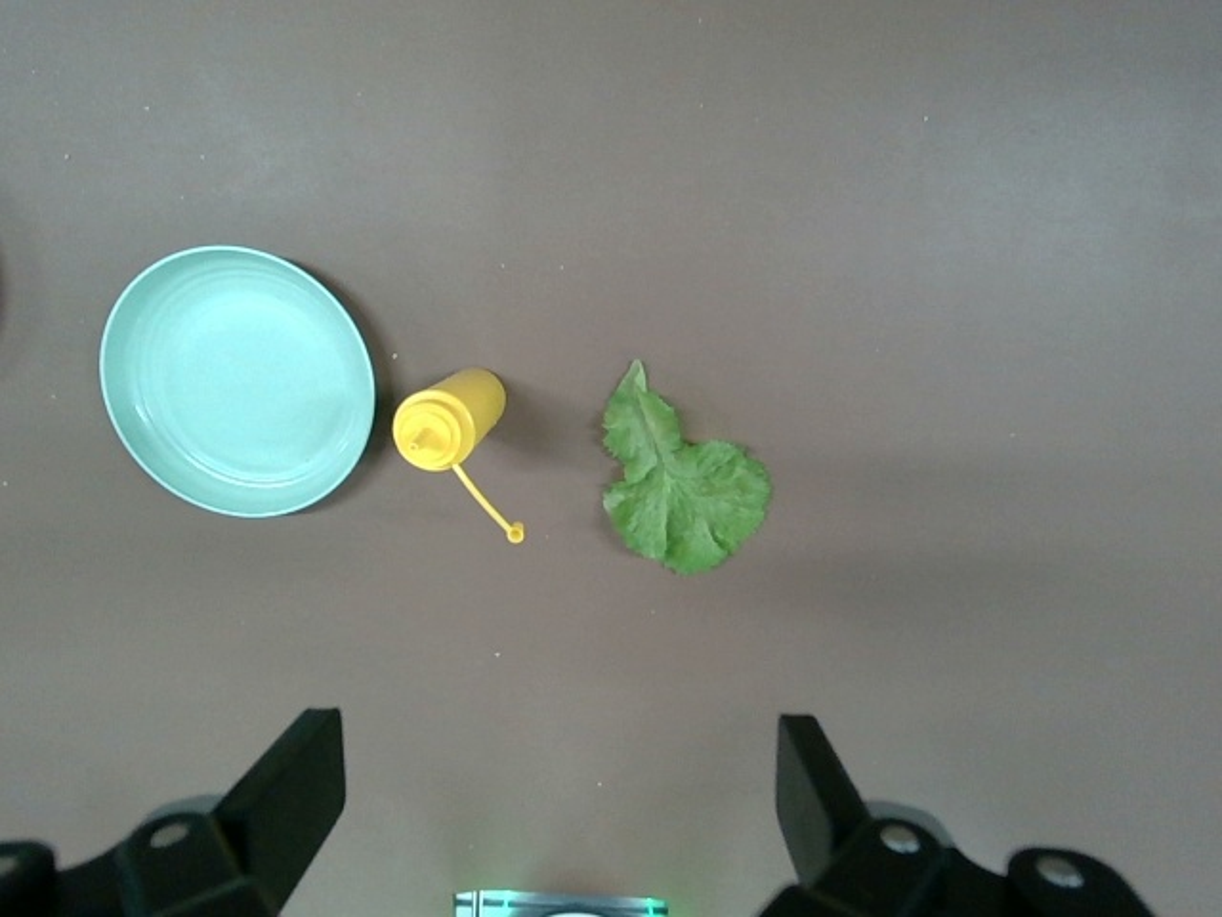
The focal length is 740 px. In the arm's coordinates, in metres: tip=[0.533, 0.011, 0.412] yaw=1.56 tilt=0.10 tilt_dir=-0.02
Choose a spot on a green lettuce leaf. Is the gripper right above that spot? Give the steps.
Green lettuce leaf: at (684, 505)
Where the gripper would land: (596, 424)
Offset right in the picture ≈ 0.068 m
Offset up in the picture ≈ -0.062 m
Picture right, in the arm's axes = (cos(yaw), sin(yaw)) = (cos(1.56), sin(1.56)) = (0.011, 1.000)
Picture up, in the arm's axes = (-sin(yaw), cos(yaw)) = (-1.000, 0.011)
Move = offset right × picture right + offset up × picture up = 0.068 × (0.011, 1.000) + (-0.062) × (-1.000, 0.011) = (0.063, 0.067) m
New position = tip + move = (0.533, 0.011) + (0.063, 0.067) = (0.596, 0.078) m
Length of the move = √(0.063² + 0.067²) = 0.092 m
Lined up (within 0.02 m)? 0.092 ≥ 0.02, so no
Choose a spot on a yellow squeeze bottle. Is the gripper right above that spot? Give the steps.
Yellow squeeze bottle: at (443, 421)
Where the gripper would land: (596, 424)
Offset right in the picture ≈ -0.081 m
Offset up in the picture ≈ 0.028 m
Picture right, in the arm's axes = (cos(yaw), sin(yaw)) = (cos(1.56), sin(1.56)) = (0.011, 1.000)
Picture up, in the arm's axes = (-sin(yaw), cos(yaw)) = (-1.000, 0.011)
Move = offset right × picture right + offset up × picture up = -0.081 × (0.011, 1.000) + 0.028 × (-1.000, 0.011) = (-0.029, -0.081) m
New position = tip + move = (0.533, 0.011) + (-0.029, -0.081) = (0.504, -0.070) m
Length of the move = √((-0.029)² + (-0.081)²) = 0.086 m
Lined up (within 0.02 m)? 0.086 ≥ 0.02, so no
